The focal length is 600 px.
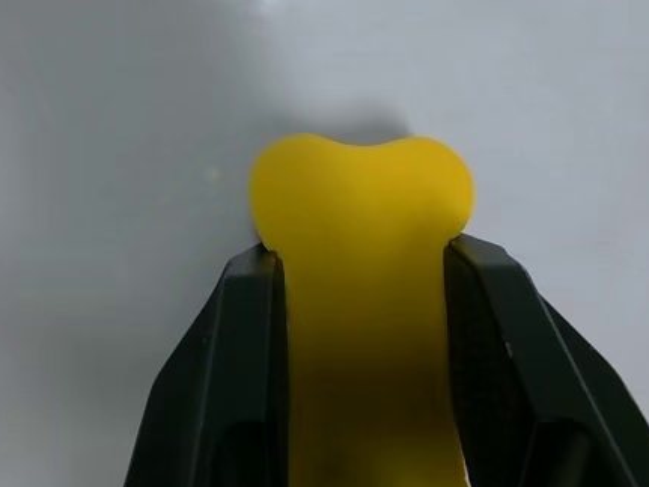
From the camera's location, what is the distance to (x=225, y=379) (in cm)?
6.6

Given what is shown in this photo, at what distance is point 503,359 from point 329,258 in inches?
1.09

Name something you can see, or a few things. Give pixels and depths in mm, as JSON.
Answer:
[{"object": "yellow eraser", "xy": [360, 220], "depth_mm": 86}]

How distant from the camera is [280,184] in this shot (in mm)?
86

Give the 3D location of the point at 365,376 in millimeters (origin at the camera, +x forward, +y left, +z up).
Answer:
(87, -6, -19)

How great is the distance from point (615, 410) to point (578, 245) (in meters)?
0.054

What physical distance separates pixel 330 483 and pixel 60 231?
5.8 centimetres

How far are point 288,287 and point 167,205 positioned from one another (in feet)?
0.093

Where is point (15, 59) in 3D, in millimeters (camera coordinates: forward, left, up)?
(91, 49, 29)

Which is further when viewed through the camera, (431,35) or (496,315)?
(431,35)

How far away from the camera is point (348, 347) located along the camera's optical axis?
0.087 m

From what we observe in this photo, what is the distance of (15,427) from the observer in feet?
0.320

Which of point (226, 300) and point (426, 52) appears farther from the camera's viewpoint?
point (426, 52)

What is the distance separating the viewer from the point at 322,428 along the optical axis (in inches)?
3.44

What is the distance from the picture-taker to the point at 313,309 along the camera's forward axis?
0.283 ft

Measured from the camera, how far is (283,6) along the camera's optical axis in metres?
0.098

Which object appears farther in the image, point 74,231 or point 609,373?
point 74,231

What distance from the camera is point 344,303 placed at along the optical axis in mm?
86
